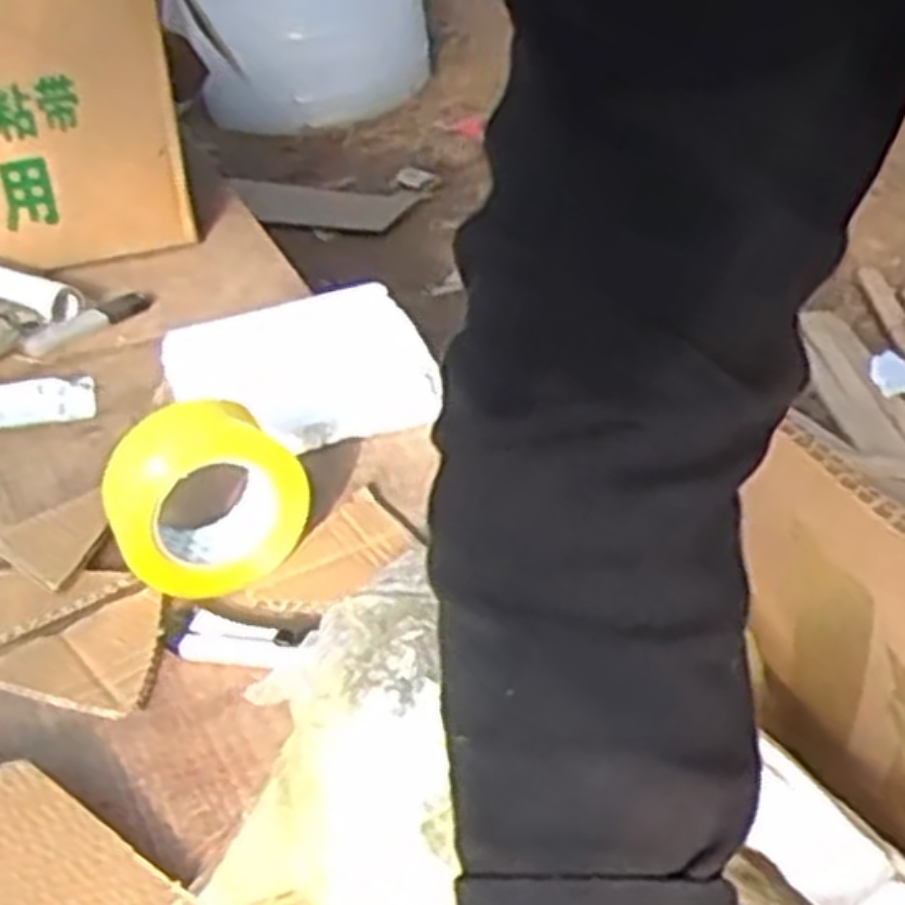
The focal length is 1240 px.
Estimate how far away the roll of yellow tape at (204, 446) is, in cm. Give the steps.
Opposite edges: (100, 497), (312, 498)
Real size ~ 13.7 cm
Apparent size = sqrt((312 - 100)**2 + (498 - 497)**2) = 212 px
Distance = focal length * real size / apparent size = 1240 * 13.7 / 212 = 80.1 cm
